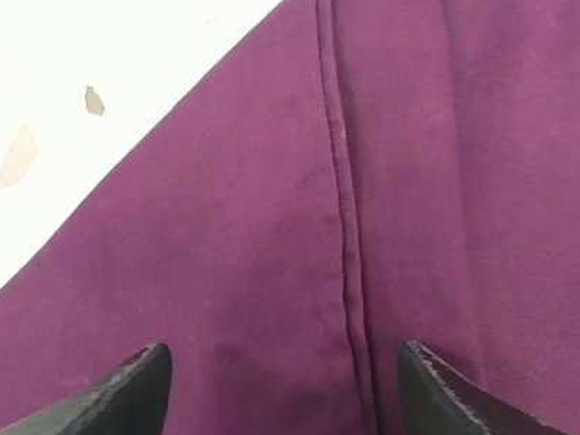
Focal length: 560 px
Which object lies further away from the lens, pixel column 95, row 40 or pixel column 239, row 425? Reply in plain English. That would be pixel column 95, row 40.
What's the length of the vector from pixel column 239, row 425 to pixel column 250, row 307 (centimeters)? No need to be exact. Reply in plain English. Looks like 4cm.
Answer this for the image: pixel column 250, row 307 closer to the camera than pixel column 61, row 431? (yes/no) no
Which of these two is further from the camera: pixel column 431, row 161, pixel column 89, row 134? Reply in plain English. It would be pixel column 89, row 134.
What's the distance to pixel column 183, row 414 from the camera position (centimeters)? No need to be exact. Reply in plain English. I'd estimate 17cm.
